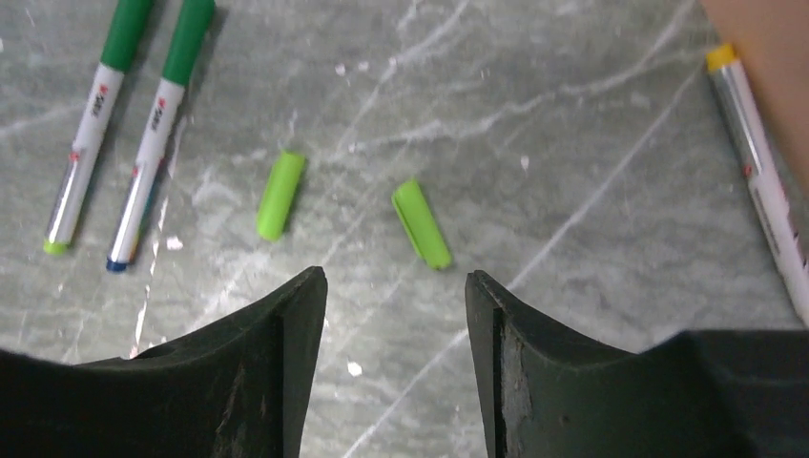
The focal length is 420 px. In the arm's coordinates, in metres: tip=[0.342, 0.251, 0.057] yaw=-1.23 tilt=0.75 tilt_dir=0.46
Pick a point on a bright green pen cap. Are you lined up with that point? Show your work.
Bright green pen cap: at (408, 200)
Going straight down, the gripper lands at: (412, 252)
Error right in the image ≈ 0.000 m
Error up in the image ≈ 0.026 m
Image right, in the arm's axes = (cos(yaw), sin(yaw)) = (cos(-1.23), sin(-1.23)) = (0.334, -0.942)
Image up, in the arm's axes = (-sin(yaw), cos(yaw)) = (0.942, 0.334)
Move = error right · image right + error up · image up = 0.000 · (0.334, -0.942) + 0.026 · (0.942, 0.334) = (0.024, 0.009) m
Goal = tip + move = (0.342, 0.251) + (0.024, 0.009) = (0.366, 0.260) m
Distance to move = √(0.024² + 0.009²) = 0.026 m
Lined up (within 0.02 m)? 0.026 ≥ 0.02, so no
